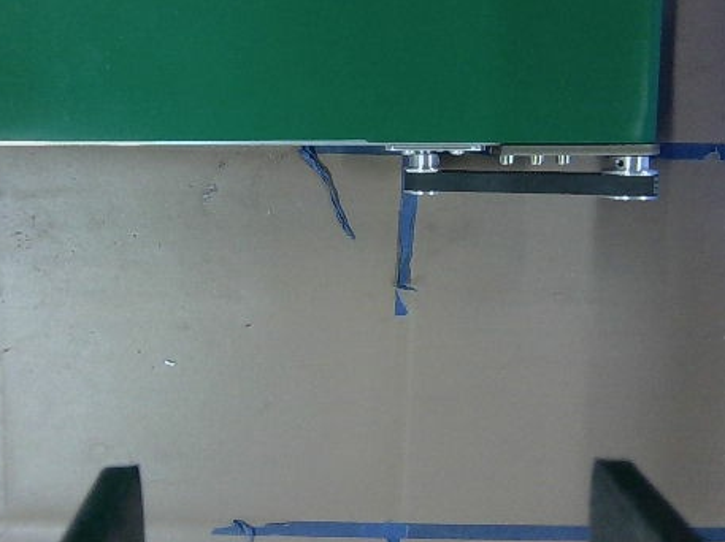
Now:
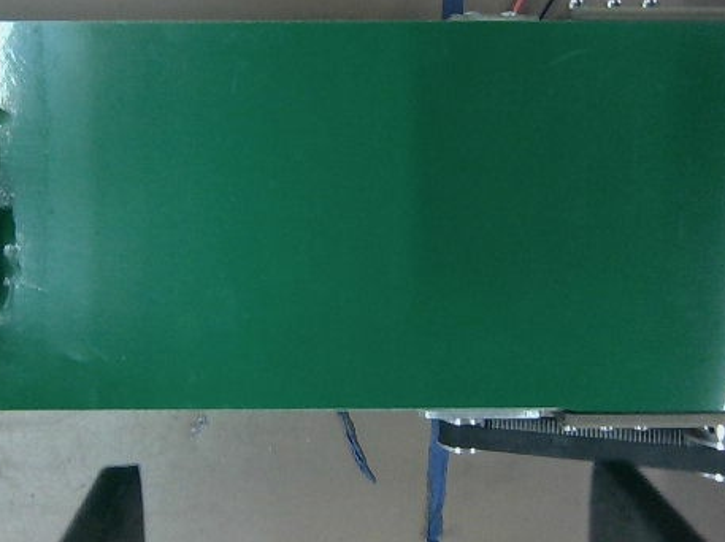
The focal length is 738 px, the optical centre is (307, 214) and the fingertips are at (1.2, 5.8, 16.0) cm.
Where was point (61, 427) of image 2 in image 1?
[96, 194]
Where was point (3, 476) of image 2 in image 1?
[49, 235]
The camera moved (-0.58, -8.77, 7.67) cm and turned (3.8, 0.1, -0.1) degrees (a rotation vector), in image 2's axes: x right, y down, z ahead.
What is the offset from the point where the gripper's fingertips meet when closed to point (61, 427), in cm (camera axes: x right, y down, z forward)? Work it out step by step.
Match in image 1: (96, 194)
Lens distortion: small
With the camera's turn undone = (96, 194) rotated by (-3.8, -0.1, 0.1) degrees = (95, 243)
Disparity in y = 243 - 427 = -184 px
Pixels from centre = 243 - 214 = 29 px
Depth = (focal length · move down - pixels from centre · move ahead) / disparity = (738 · (-8.77) - 29 · 7.67) / (-184) = (-6472.26 - 222.43) / (-184) = -6694.69 / (-184) = 36.4 cm
Right of the camera = (x - centre x) · depth / focal length = (61 - 307) · 36.4 / 738 = -12.1 cm
Down from the camera = (y - centre y) · depth / focal length = (427 - 214) · 36.4 / 738 = 10.5 cm
From the fingertips = (right, down, depth) - fingertips = (-12.1, 10.5, 36.4) - (1.2, 5.8, 16.0) = (-13.3, 4.7, 20.4) cm
Would closing now pinch that exact spot? no
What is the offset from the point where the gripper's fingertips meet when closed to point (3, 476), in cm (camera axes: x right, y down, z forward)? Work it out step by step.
Match in image 1: (49, 235)
Lens distortion: small
With the camera's turn undone = (49, 235) rotated by (-3.8, -0.1, 0.1) degrees = (46, 284)
Disparity in y = 284 - 476 = -192 px
Pixels from centre = 284 - 214 = 70 px
Depth = (focal length · move down - pixels from centre · move ahead) / disparity = (738 · (-8.77) - 70 · 7.67) / (-192) = (-6472.26 - 536.9) / (-192) = -7009.16 / (-192) = 36.5 cm
Right of the camera = (x - centre x) · depth / focal length = (3 - 307) · 36.5 / 738 = -15.0 cm
Down from the camera = (y - centre y) · depth / focal length = (476 - 214) · 36.5 / 738 = 13.0 cm
From the fingertips = (right, down, depth) - fingertips = (-15.0, 13.0, 36.5) - (1.2, 5.8, 16.0) = (-16.2, 7.2, 20.5) cm
Would closing now pinch that exact spot? no
